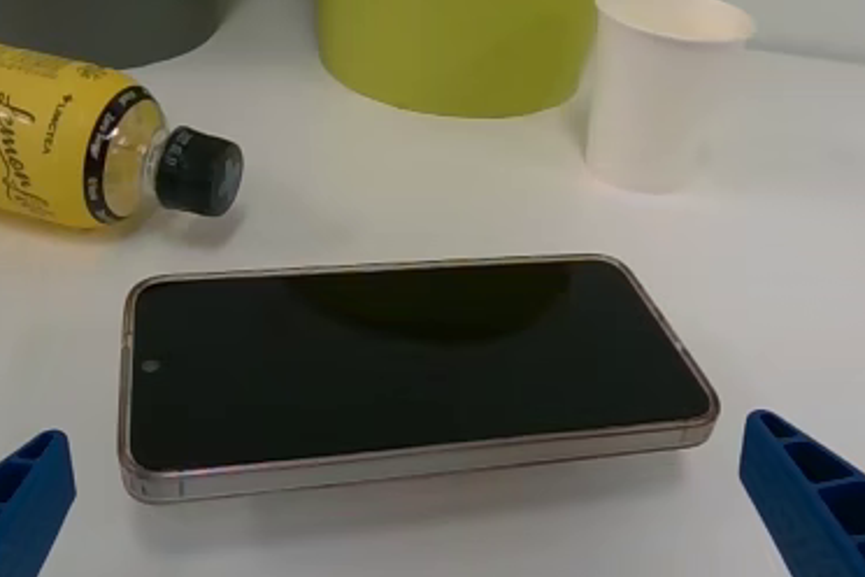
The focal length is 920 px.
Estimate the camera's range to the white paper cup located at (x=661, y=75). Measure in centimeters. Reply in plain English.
The white paper cup located at (x=661, y=75) sits 39.5 centimeters from the camera.
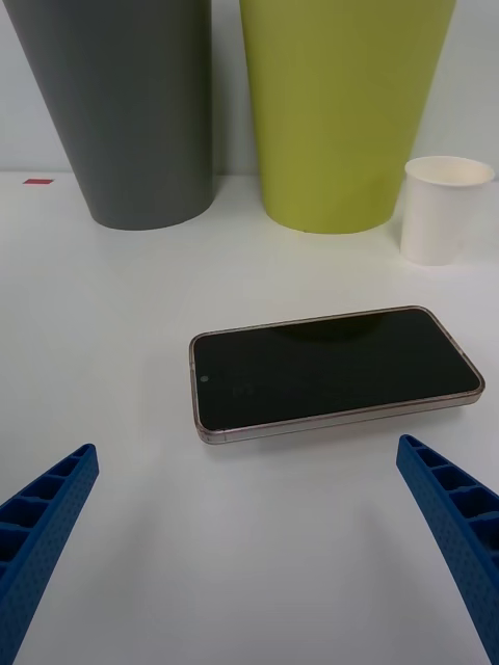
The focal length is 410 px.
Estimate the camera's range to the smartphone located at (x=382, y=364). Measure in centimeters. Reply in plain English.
The smartphone located at (x=382, y=364) sits 24.0 centimeters from the camera.
